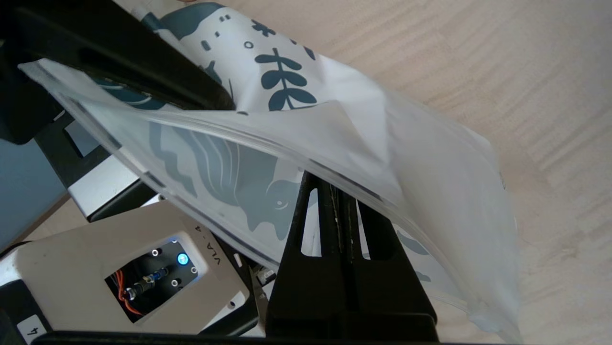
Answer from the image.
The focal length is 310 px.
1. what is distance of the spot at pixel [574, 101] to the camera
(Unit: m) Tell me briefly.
About 0.200 m.
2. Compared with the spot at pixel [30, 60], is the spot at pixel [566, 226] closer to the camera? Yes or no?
No.
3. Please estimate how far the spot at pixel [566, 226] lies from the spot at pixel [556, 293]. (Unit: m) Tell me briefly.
My estimate is 0.046 m.
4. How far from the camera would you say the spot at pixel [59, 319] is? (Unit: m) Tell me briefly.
0.213 m.
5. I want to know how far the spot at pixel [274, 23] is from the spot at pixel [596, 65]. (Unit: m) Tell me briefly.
Estimated: 0.221 m.
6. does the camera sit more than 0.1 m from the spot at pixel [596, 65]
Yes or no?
Yes.
